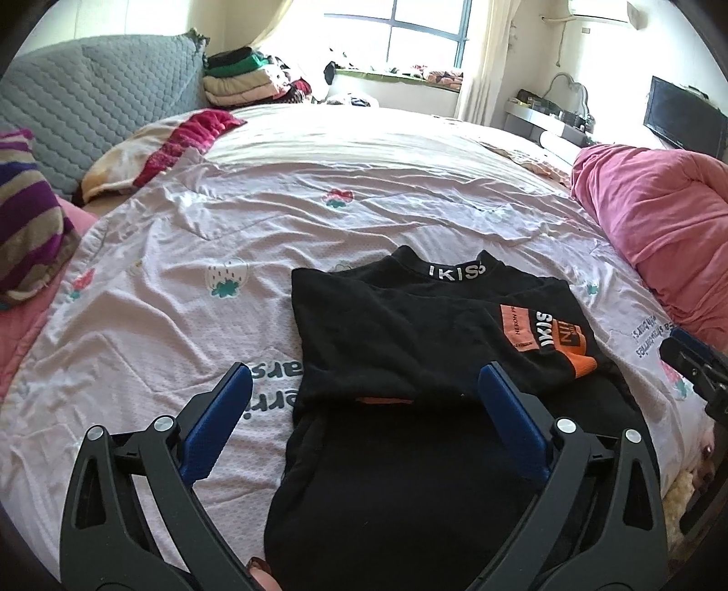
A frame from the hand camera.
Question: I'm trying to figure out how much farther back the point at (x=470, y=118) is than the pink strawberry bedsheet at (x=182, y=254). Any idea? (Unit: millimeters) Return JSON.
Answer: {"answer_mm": 1976}

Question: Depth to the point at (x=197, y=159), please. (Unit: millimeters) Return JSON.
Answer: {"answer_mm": 518}

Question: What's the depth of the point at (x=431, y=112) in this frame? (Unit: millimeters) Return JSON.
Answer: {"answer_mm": 2391}

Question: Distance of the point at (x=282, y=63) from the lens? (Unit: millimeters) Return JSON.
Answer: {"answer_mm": 1440}

